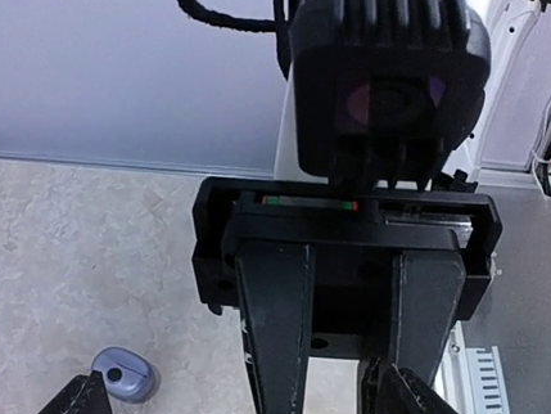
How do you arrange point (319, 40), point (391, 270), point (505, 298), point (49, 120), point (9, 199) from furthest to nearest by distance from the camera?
point (49, 120), point (9, 199), point (505, 298), point (391, 270), point (319, 40)

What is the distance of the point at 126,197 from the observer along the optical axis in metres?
0.605

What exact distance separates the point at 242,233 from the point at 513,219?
578 mm

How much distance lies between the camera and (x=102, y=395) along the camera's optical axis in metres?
0.092

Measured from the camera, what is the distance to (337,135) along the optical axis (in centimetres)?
12.1

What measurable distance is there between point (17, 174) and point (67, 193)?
0.369 ft

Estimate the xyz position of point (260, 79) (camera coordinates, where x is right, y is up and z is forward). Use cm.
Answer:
(-2.0, 17.9, 62.1)

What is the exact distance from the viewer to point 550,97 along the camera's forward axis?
591 mm

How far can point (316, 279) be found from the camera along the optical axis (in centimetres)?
13.7

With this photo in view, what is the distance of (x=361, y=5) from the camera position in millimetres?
92

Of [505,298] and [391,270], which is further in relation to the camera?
[505,298]

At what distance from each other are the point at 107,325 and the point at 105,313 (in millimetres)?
18

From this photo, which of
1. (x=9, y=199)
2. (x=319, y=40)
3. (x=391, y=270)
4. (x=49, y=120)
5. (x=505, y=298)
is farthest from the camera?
(x=49, y=120)

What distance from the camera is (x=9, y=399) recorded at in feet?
1.226

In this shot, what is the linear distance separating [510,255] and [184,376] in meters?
0.426

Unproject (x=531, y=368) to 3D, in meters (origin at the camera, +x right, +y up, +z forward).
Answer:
(0.279, -0.178, 0.422)

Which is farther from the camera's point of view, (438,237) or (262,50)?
(262,50)

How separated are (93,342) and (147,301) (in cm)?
7.7

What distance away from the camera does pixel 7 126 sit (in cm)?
70.7

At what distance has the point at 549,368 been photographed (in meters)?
0.420

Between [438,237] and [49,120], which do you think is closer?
[438,237]

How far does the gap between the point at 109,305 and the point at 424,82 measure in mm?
455

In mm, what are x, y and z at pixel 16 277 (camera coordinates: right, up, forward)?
(-313, -91, 487)
